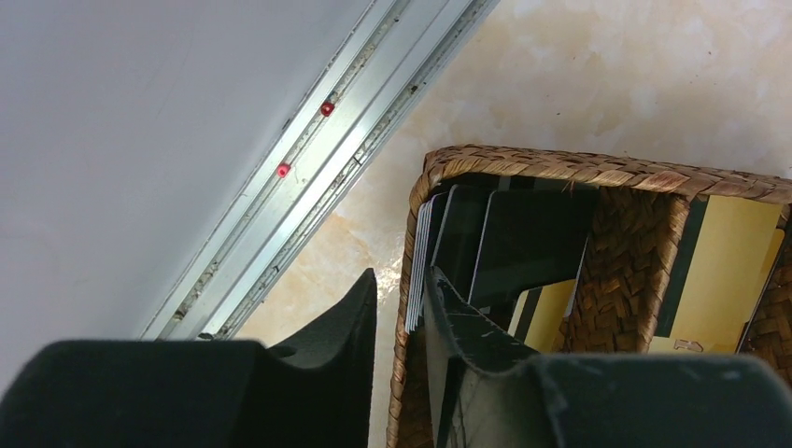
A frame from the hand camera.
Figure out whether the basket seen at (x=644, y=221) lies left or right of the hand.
Right
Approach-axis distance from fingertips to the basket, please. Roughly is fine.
1 inch
